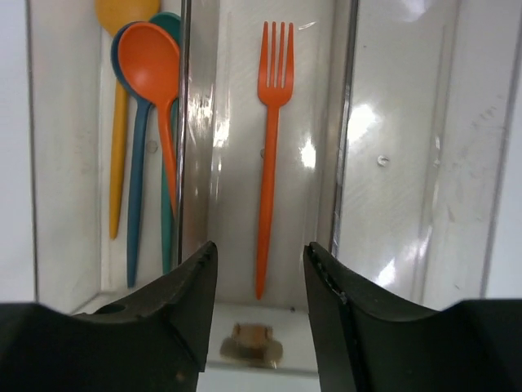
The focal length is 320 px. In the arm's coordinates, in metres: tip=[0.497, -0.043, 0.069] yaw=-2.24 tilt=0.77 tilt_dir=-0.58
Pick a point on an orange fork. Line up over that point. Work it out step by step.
Orange fork: at (271, 139)
Going straight down, the gripper lands at: (269, 225)
Gap right in the picture ≈ 0.001 m
Gap up in the picture ≈ 0.057 m
Picture right, in the arm's axes = (cos(yaw), sin(yaw)) = (cos(-2.24), sin(-2.24)) = (-0.620, -0.784)
Picture up, in the arm's axes = (-sin(yaw), cos(yaw)) = (0.784, -0.620)
Move = gap right × picture right + gap up × picture up = 0.001 × (-0.620, -0.784) + 0.057 × (0.784, -0.620) = (0.044, -0.036) m
Target = tip + move = (0.497, -0.043) + (0.044, -0.036) = (0.541, -0.079) m
Length of the move = √(0.044² + (-0.036)²) = 0.057 m
Lined up before the move (within 0.02 m)? 0.057 ≥ 0.02, so no
